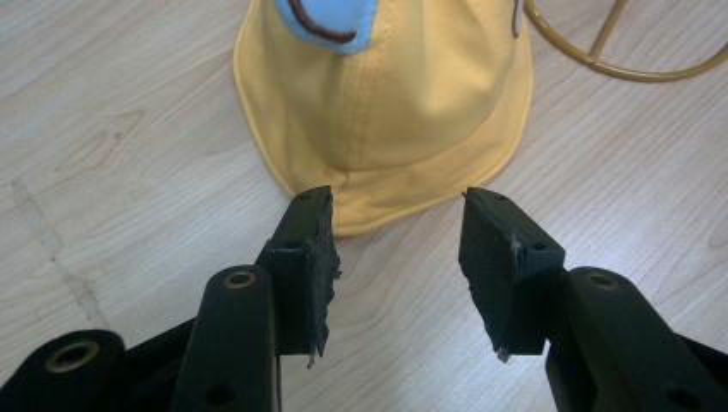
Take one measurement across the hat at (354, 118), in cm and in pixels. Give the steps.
Actual size ~ 16.9 cm
Edges: (248, 118), (526, 118)
Size in the image = 526 - 248 = 278 px
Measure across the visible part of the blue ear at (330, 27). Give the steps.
Actual size ~ 2.8 cm
Edges: (289, 27), (371, 27)
Size in the image = 371 - 289 = 82 px
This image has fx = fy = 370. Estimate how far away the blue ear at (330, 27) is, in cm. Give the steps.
Depth = focal length * actual size / size in the image = 370 * 2.8 / 82 = 12.6 cm
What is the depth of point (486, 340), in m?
0.198
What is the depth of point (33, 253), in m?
0.211
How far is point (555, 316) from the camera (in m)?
0.073
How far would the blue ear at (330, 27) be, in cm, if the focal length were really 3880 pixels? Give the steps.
Depth = focal length * actual size / size in the image = 3880 * 2.8 / 82 = 132.5 cm
